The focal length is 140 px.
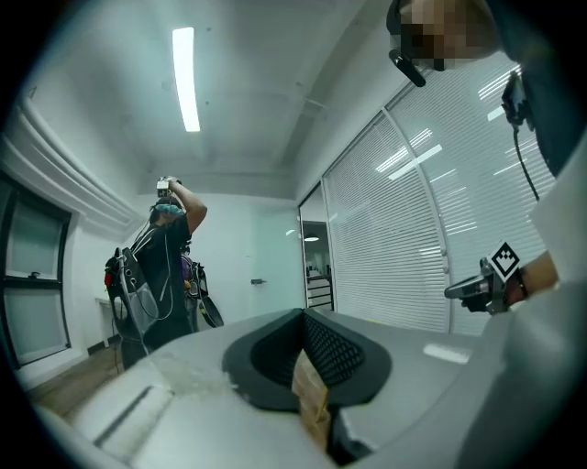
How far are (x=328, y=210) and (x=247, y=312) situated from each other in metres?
1.903

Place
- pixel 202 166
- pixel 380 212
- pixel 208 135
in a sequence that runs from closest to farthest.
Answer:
1. pixel 380 212
2. pixel 208 135
3. pixel 202 166

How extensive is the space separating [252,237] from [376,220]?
1760mm

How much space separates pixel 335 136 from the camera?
4.595 ft

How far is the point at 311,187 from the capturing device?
1.986 m

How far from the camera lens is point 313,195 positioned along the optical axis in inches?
84.62

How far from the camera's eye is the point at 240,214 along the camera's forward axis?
216.7 cm

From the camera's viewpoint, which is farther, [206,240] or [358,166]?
[206,240]

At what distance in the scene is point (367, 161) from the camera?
3.536ft

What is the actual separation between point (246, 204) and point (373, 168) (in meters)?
1.923

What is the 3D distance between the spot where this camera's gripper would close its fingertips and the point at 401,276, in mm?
1060

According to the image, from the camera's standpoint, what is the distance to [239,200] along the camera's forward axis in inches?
86.97

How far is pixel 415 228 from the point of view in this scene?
747 mm

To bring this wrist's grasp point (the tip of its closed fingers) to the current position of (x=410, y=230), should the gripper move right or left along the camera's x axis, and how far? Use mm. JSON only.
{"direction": "right", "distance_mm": 771}

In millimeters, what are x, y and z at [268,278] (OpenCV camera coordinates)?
(-422, 686, 2107)

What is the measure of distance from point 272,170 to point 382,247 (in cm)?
240.1

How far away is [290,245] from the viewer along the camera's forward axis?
2.335 meters

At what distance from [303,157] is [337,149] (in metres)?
0.994

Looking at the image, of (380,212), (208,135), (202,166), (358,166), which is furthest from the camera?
(202,166)

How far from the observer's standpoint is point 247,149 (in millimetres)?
2274

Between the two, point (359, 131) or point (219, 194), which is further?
point (219, 194)

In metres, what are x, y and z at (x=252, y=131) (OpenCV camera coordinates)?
(-0.698, -1.726, 1.911)

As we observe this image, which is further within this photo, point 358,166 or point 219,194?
point 219,194

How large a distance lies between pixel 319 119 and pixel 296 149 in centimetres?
79.9

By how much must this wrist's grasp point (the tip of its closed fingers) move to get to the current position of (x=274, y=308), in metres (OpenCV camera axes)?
(-0.331, 1.107, 1.932)

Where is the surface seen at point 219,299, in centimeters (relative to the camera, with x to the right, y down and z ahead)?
(-112.5, 95.1, 181.3)

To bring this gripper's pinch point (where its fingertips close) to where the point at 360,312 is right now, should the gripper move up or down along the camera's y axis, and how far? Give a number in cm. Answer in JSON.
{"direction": "down", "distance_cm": 66.7}
